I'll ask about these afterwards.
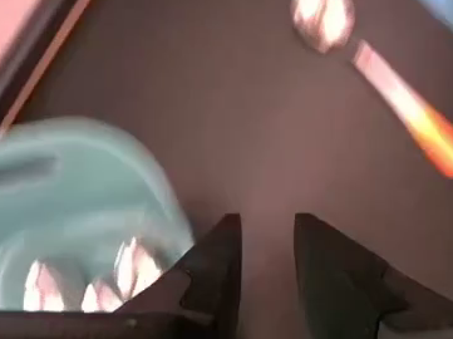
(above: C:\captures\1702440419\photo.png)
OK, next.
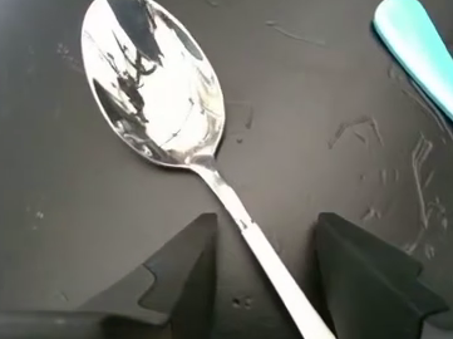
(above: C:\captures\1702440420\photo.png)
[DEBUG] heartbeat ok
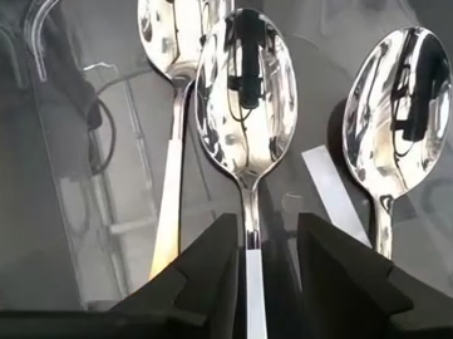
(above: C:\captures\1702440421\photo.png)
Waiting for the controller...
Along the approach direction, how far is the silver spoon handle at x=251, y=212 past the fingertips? 19mm.
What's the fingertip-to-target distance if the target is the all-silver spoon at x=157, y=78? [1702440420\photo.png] 50mm.
